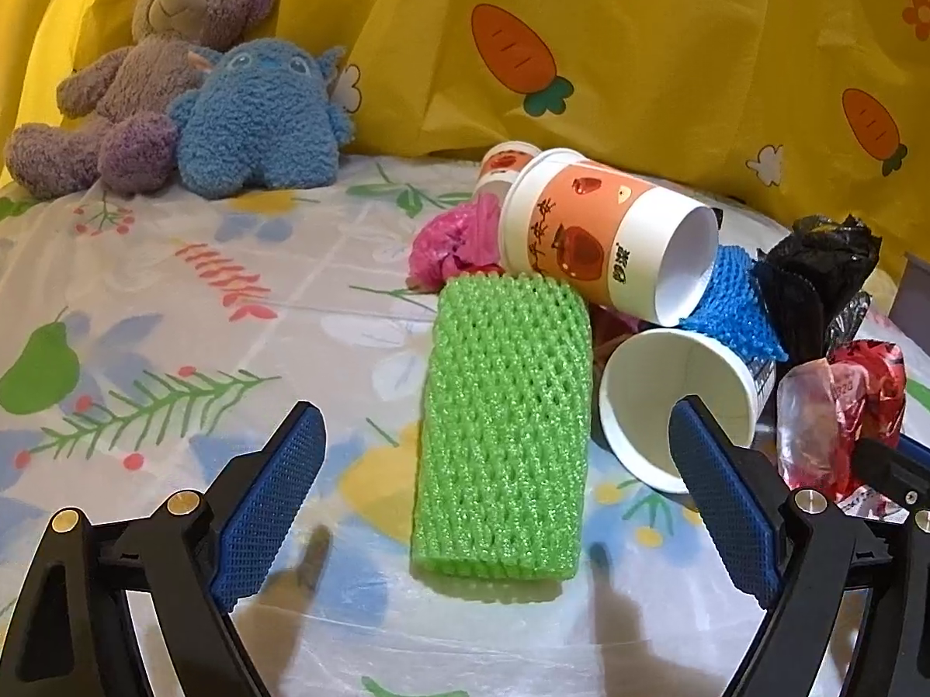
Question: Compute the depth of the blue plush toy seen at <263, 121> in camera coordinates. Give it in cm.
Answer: 39.6 centimetres

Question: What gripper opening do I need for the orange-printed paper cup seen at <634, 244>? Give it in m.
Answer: 0.056 metres

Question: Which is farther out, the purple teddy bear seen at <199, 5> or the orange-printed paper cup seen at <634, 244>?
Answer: the purple teddy bear

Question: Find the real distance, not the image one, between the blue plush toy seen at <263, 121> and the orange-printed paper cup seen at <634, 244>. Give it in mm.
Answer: 381 millimetres

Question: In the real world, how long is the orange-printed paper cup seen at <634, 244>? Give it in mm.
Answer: 100 millimetres

